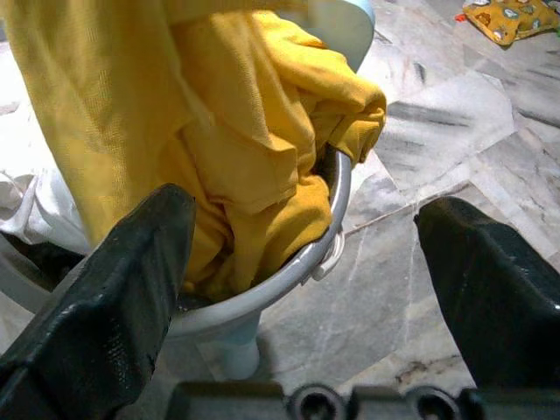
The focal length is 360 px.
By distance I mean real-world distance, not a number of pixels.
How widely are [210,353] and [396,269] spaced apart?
1.625 ft

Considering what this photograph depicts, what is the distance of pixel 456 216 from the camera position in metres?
0.083

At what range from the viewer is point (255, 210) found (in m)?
0.260

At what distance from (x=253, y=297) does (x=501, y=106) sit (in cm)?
133.8

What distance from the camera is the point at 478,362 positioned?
7.4cm

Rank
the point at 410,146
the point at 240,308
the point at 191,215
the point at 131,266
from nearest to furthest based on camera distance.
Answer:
1. the point at 131,266
2. the point at 191,215
3. the point at 240,308
4. the point at 410,146

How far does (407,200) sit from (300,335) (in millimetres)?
487

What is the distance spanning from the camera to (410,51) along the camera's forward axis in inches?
51.95

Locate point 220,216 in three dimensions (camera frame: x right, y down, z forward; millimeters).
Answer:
(-44, 7, 268)

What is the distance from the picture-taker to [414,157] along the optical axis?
1.083m

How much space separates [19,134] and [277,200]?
0.730 ft

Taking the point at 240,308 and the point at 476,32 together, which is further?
the point at 476,32

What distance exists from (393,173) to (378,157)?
0.066m

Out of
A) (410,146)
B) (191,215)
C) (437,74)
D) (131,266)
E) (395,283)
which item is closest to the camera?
(131,266)

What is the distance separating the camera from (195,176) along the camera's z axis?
0.238 metres

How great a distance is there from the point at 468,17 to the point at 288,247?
1.610 metres

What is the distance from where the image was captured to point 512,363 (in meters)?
0.065

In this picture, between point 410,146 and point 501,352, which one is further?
point 410,146

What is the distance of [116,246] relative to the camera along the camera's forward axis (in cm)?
6.7

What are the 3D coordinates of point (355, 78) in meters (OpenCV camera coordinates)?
(0.072, -0.120, 0.327)

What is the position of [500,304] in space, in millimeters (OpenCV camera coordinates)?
(42, 18, 66)

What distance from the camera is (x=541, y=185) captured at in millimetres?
1090
